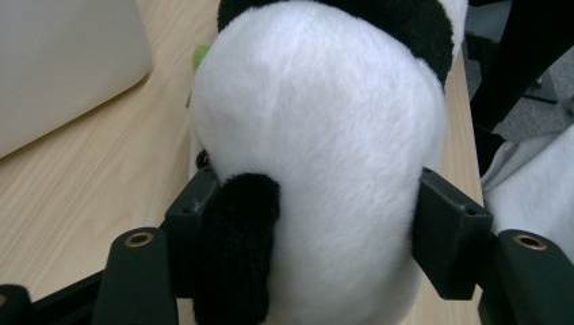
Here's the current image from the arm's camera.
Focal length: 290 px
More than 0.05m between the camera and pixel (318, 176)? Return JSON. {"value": true}
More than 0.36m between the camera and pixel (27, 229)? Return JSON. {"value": false}
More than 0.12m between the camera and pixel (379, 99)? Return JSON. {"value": false}
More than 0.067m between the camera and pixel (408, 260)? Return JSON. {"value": true}
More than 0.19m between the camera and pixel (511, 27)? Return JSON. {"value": true}
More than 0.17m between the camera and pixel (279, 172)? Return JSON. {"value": false}
